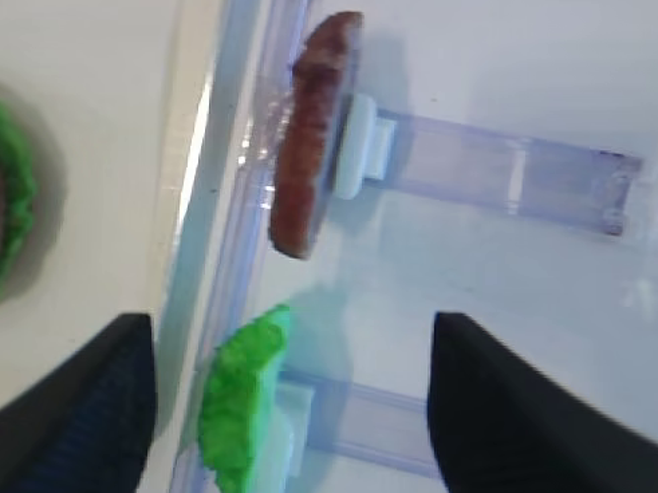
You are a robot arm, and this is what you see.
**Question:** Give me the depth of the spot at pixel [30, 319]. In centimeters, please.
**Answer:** 31.4 centimeters

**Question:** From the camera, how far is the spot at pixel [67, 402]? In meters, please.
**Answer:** 0.085 meters

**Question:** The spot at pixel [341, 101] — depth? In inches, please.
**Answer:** 8.2 inches

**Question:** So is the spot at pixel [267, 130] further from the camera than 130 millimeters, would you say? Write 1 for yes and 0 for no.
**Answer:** 1

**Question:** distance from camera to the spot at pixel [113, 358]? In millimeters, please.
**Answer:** 97 millimeters

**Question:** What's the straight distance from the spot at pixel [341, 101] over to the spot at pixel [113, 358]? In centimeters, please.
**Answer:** 13.2 centimeters

